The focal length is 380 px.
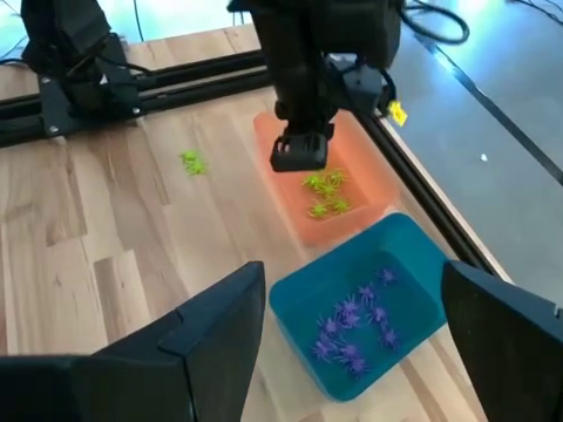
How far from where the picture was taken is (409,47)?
220.8 cm

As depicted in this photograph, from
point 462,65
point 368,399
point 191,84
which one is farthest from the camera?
point 462,65

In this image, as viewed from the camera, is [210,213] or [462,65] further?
[462,65]

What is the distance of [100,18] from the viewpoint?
1.568ft

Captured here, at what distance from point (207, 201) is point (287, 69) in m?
0.220

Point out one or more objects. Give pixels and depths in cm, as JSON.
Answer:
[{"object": "teal bin", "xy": [402, 281], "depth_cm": 44.2}]

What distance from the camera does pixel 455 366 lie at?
0.391m

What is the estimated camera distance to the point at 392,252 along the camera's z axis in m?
0.461

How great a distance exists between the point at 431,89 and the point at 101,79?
185.0cm

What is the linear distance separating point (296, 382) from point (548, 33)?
117.88 inches

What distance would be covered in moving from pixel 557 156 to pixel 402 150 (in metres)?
1.692

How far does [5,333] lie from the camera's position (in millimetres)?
415

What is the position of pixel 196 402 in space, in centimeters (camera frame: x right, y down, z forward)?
(-1.4, 3.1, 6.3)

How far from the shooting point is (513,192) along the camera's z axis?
1600 mm

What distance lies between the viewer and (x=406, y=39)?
2255mm

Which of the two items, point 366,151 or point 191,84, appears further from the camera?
point 191,84

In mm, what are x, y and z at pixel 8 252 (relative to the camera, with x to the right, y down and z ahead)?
(-308, 48, 466)

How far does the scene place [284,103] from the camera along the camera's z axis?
0.393 meters
